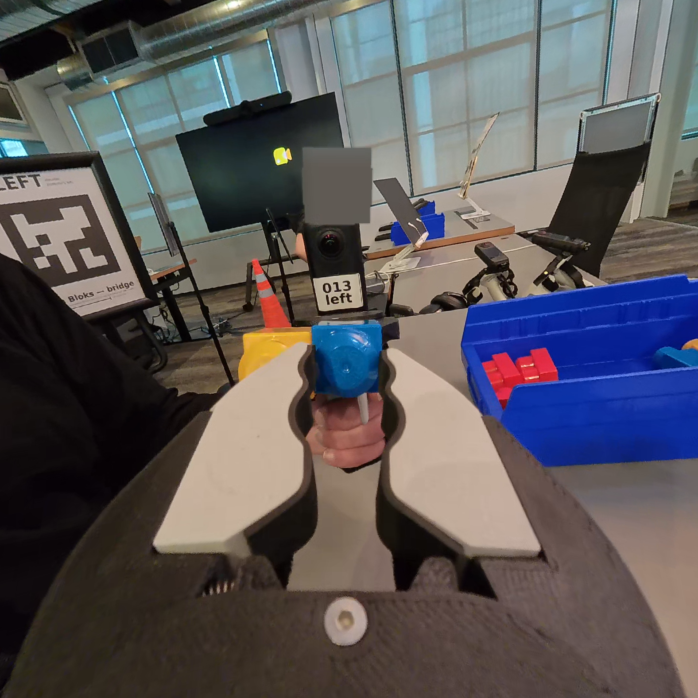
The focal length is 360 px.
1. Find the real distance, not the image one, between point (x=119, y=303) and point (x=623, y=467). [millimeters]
approx. 910 mm
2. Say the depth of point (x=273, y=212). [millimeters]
approx. 3885 mm
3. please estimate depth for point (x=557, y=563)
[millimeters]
approx. 59 mm
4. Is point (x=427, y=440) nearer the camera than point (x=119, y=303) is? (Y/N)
Y
